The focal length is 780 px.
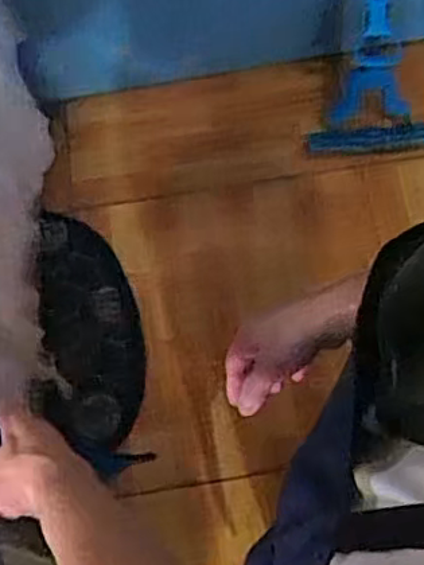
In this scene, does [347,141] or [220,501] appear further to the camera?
[347,141]

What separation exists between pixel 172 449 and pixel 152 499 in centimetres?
9.3

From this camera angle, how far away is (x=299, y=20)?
1.662 m

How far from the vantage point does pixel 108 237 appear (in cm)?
160.8

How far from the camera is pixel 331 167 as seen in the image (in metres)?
1.621

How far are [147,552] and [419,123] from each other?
1.321 meters

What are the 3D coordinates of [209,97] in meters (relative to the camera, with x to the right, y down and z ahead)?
(-0.004, -0.397, 1.699)

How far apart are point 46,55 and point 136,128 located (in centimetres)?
23.3

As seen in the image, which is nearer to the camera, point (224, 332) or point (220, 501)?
point (220, 501)

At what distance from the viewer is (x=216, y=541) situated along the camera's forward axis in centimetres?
131.4

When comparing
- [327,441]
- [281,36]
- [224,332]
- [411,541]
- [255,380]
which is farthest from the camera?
[281,36]

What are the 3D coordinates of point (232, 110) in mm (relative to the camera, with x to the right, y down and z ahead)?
(44, -366, 1683)

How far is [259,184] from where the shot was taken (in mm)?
1625

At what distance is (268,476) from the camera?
136.7cm

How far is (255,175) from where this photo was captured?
163.3cm

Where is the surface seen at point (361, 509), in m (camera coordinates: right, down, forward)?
(0.052, 0.079, 0.268)

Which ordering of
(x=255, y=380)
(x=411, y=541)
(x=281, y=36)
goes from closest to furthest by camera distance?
(x=411, y=541) < (x=255, y=380) < (x=281, y=36)

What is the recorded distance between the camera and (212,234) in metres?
1.588

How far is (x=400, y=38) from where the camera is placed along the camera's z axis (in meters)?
1.673

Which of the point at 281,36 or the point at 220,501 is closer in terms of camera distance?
the point at 220,501

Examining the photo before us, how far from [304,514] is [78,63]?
4.847 ft

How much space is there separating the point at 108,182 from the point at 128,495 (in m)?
0.657

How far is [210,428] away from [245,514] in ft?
0.549
